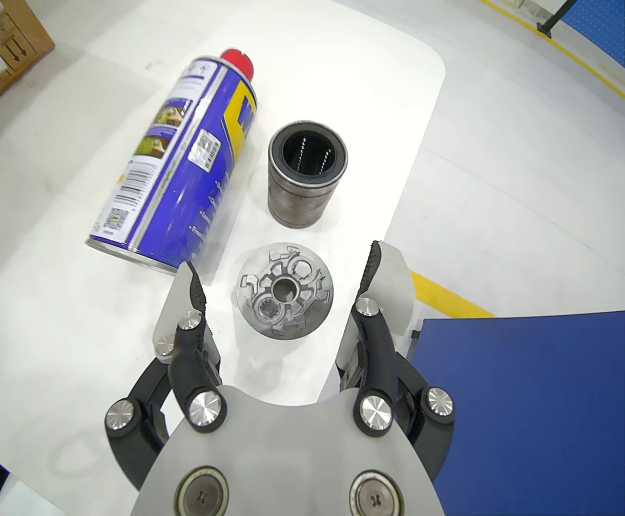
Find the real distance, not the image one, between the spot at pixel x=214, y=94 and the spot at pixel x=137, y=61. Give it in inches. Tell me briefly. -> About 6.5 in.
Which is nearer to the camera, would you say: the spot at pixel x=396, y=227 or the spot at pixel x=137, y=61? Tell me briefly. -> I'd say the spot at pixel x=137, y=61.
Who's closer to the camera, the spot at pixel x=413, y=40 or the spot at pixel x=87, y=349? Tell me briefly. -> It's the spot at pixel x=87, y=349.
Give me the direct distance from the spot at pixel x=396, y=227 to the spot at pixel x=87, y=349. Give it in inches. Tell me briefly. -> It comes to 41.1 in.
